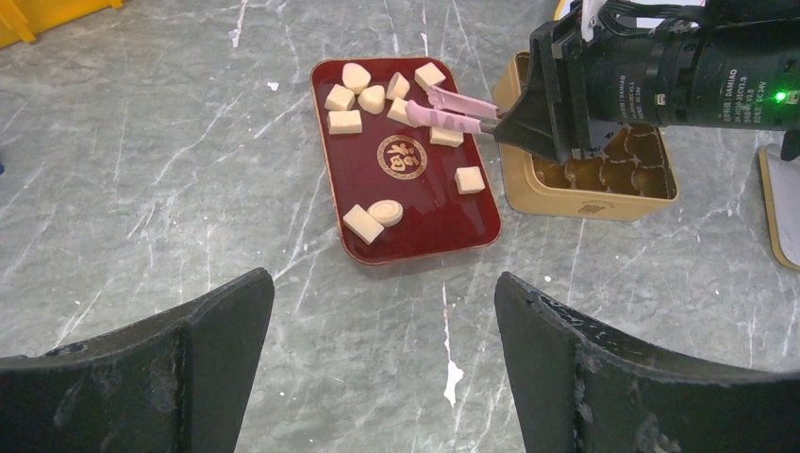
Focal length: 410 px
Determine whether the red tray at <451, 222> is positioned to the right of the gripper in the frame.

yes

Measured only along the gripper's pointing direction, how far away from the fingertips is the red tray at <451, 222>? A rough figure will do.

about 20 centimetres

